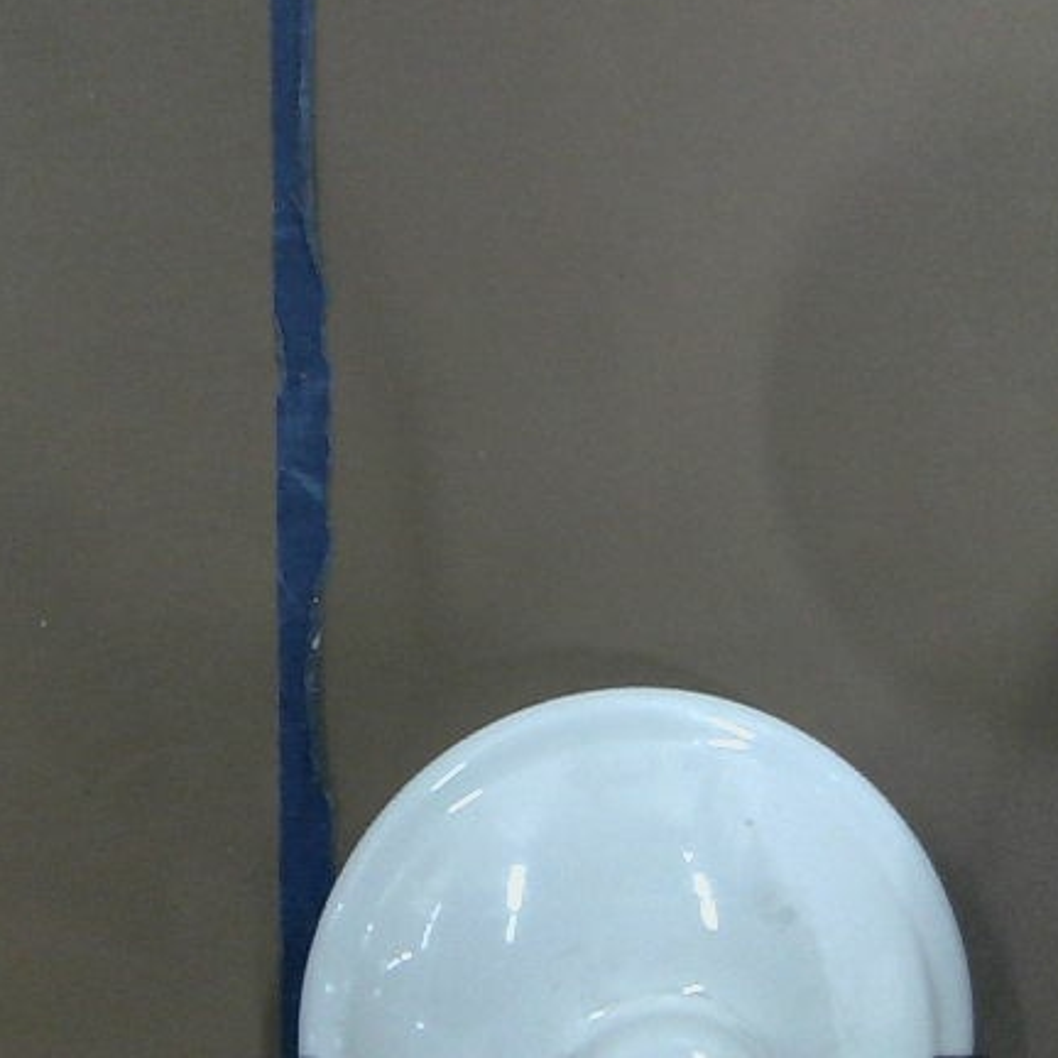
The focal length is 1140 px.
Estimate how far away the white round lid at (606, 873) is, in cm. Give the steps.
True size ≈ 9.6 cm
Edge pixels: (344, 873), (934, 873)
Size in pixels = 934 - 344 = 590 px
Depth = focal length · true size / size in pixels = 1140 · 9.6 / 590 = 18.5 cm
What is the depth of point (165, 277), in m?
0.20
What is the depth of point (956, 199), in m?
0.20
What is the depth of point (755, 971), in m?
0.18
